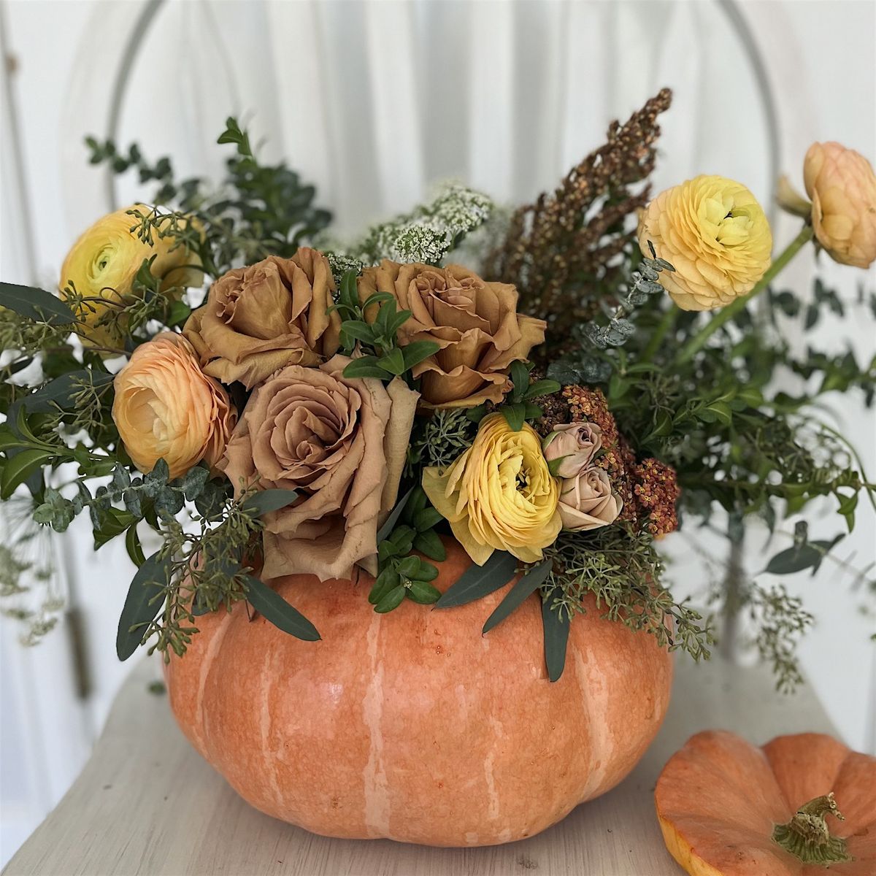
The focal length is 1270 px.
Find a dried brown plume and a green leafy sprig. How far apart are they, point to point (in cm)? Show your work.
Dried brown plume: pixel (582, 225), depth ≈ 67.6 cm
Green leafy sprig: pixel (401, 556), depth ≈ 55.7 cm
Offset in the image plane ≈ 18.9 cm
Depth offset = 67.6 - 55.7 = 11.9 cm
Straight-line distance = √(offset in the image plane² + depth offset²) = √(18.9² + 11.9²) = 22.3 cm
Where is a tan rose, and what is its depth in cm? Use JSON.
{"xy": [323, 464], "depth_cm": 51.9}
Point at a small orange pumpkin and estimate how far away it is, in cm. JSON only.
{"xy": [419, 713], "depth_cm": 54.2}
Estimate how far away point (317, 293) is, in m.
0.541
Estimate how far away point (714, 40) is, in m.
0.836
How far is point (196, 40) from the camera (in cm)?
83.3
